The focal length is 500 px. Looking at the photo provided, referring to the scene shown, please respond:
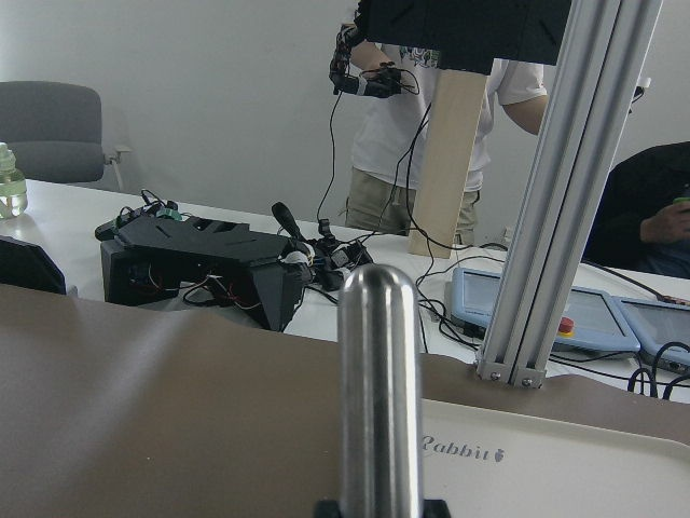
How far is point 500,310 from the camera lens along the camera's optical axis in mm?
505

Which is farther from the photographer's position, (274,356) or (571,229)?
(274,356)

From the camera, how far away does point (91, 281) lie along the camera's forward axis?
0.86 m

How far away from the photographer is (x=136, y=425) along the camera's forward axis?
0.42m

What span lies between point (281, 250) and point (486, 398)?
384mm

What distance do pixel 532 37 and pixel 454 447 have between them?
81.6 cm

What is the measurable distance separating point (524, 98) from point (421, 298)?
29.37 inches

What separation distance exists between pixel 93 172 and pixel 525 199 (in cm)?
231.1

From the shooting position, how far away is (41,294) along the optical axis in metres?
0.59

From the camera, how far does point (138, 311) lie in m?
0.58

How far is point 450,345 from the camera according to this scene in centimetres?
79.6

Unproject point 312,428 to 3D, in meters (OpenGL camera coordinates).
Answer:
(-0.029, -0.146, -0.438)

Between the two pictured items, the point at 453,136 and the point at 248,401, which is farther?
the point at 453,136

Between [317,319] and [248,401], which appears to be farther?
[317,319]

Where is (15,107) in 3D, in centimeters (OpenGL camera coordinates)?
(-140.2, 65.7, -212.1)

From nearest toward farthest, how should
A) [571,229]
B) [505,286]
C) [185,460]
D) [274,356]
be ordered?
[185,460], [571,229], [505,286], [274,356]

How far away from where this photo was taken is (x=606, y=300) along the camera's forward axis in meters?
0.93

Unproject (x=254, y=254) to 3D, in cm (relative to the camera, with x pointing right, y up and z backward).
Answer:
(-13.2, 1.1, -73.1)

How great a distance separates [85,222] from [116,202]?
0.16 meters

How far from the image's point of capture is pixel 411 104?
137.5cm

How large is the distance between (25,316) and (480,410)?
488mm

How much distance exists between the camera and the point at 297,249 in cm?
84.1

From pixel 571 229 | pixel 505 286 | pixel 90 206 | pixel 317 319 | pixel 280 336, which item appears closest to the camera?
pixel 571 229
